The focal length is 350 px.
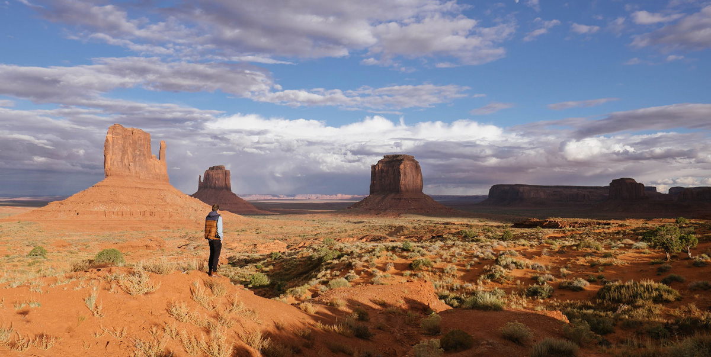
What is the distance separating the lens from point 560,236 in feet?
98.1

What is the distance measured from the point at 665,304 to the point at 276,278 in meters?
19.0

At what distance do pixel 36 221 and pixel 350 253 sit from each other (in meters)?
64.5

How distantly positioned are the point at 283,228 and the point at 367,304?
195 ft

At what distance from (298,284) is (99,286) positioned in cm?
1248

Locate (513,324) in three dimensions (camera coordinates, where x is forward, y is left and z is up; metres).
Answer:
(9.27, -4.25, -3.93)

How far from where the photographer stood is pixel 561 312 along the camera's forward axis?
1207 centimetres

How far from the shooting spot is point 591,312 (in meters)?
11.6

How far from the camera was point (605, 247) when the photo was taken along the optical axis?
21.8m

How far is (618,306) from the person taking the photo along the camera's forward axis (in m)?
11.8

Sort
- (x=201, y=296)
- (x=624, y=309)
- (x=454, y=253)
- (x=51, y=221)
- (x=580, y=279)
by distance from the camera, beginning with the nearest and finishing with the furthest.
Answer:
(x=201, y=296) < (x=624, y=309) < (x=580, y=279) < (x=454, y=253) < (x=51, y=221)

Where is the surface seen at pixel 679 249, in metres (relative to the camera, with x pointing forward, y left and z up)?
(17.55, -16.45, -3.61)

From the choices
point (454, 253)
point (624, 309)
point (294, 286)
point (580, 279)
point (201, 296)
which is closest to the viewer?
point (201, 296)

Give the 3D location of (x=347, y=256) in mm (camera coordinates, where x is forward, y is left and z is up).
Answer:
(22797, 528, -5161)

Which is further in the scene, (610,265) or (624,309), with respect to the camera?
(610,265)

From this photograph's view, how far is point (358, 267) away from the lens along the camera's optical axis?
763 inches

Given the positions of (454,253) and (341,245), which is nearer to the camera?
(454,253)

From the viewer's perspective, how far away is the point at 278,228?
230 ft

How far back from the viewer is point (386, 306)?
12.8 m

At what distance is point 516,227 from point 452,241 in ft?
76.3

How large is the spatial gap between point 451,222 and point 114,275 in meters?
71.5

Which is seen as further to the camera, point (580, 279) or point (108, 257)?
point (108, 257)

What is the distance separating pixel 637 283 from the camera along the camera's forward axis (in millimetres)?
13172
